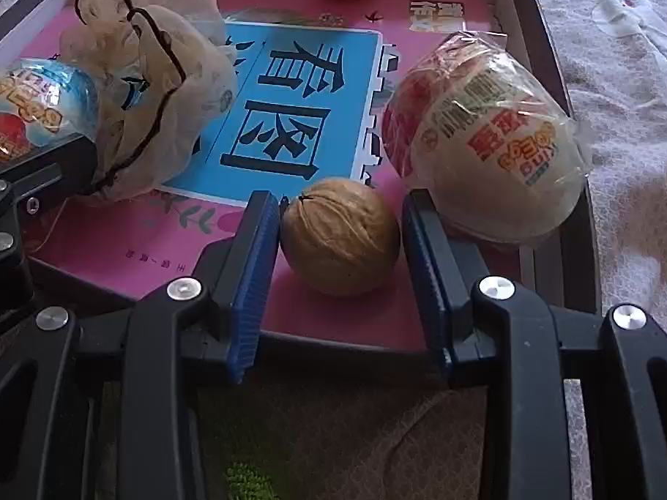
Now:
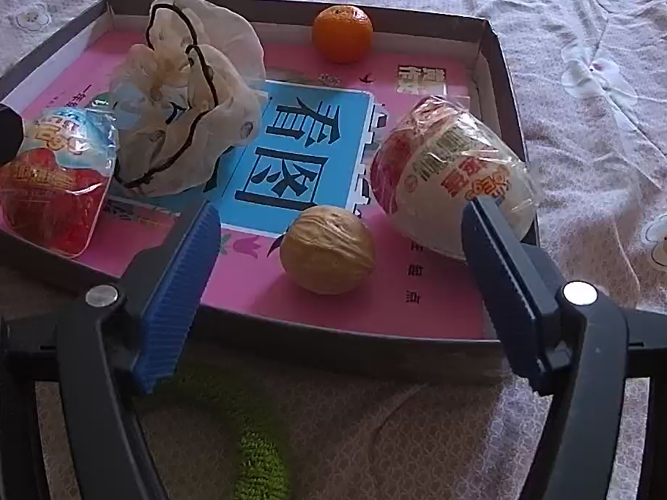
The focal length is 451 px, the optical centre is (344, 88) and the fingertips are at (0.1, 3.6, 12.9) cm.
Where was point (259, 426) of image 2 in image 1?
[248, 453]
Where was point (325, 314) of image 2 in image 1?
[337, 320]
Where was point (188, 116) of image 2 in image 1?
[150, 97]
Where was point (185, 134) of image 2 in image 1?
[150, 118]
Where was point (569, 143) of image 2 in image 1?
[609, 87]
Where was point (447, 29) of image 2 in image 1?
out of view
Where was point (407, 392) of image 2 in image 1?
[429, 401]
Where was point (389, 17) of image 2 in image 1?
out of view
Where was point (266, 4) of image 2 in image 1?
out of view
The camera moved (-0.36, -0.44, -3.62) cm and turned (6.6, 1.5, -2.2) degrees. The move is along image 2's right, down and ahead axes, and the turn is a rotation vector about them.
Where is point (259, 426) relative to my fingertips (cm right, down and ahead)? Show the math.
Match in image 1: (248, 453)
Lens distortion: too large to triangulate
Depth ≈ 10.7 cm
Right of the camera ≈ -2.6 cm
Down from the camera ≈ 10.3 cm
Offset = (right, down, depth) − fingertips = (-2.6, 10.3, 10.7) − (0.1, 3.6, 12.9) = (-2.7, 6.7, -2.2) cm
Would the fingertips close on that exact spot? no
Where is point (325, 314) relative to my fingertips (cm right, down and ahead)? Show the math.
Match in image 1: (337, 320)
Lens distortion: too large to triangulate
Depth ≈ 15.2 cm
Right of the camera ≈ -0.7 cm
Down from the camera ≈ 8.4 cm
Offset = (right, down, depth) − fingertips = (-0.7, 8.4, 15.2) − (0.1, 3.6, 12.9) = (-0.8, 4.8, 2.3) cm
Would the fingertips close on that exact spot? no
